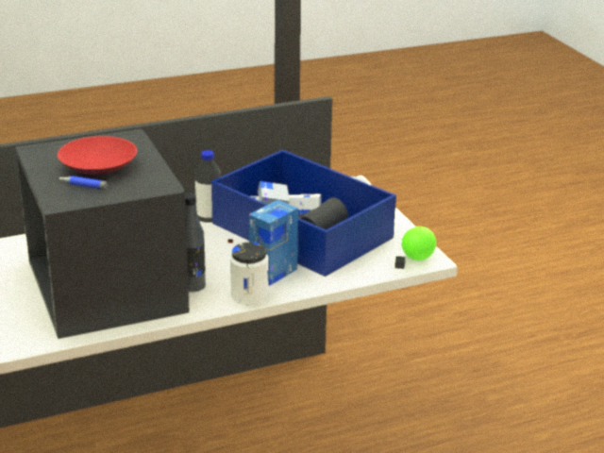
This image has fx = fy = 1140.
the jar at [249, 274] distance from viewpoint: 2.50 m
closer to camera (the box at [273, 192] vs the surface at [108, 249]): The surface at [108, 249]
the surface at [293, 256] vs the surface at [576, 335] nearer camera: The surface at [293, 256]
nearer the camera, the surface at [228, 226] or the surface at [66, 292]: The surface at [66, 292]
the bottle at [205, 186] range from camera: 2.84 m
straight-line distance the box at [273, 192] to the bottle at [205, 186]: 0.17 m
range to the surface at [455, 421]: 3.39 m
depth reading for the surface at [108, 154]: 2.52 m
